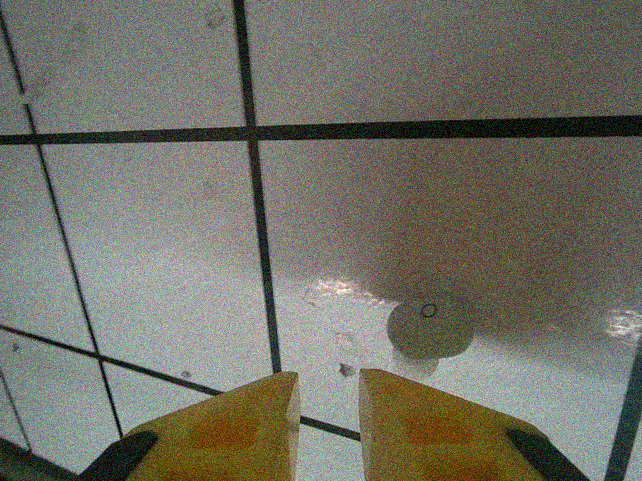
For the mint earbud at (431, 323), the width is 2.2cm.
